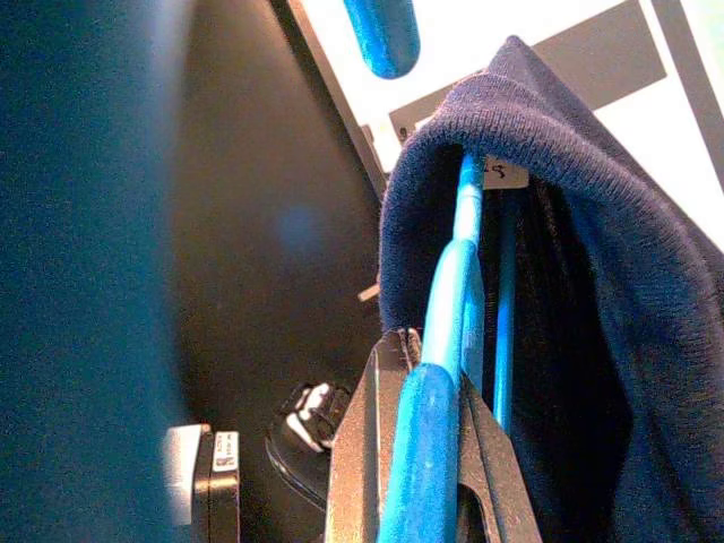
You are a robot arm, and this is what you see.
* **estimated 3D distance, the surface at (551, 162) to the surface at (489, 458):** 5.8 cm
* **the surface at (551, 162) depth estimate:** 9.1 cm
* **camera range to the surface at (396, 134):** 103.0 cm
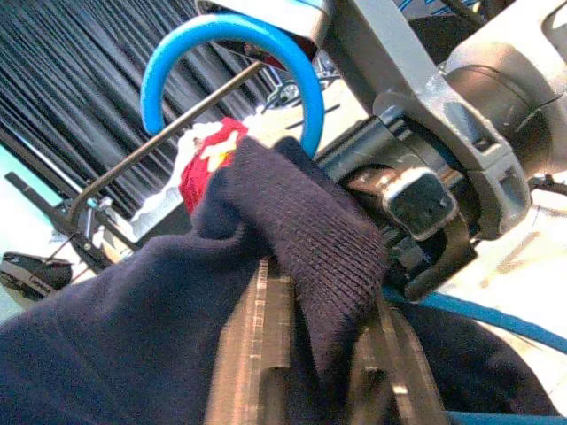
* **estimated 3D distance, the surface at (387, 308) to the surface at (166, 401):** 7.4 cm
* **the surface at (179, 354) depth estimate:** 10.2 cm
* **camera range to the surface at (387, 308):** 7.0 cm
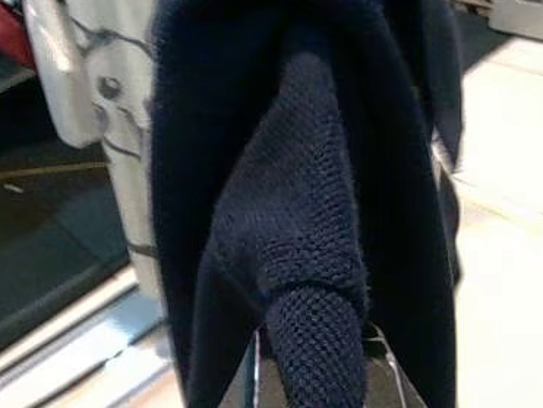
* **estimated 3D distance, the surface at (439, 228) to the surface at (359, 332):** 4.6 cm
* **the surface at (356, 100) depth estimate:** 11.0 cm
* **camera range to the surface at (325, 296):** 7.9 cm
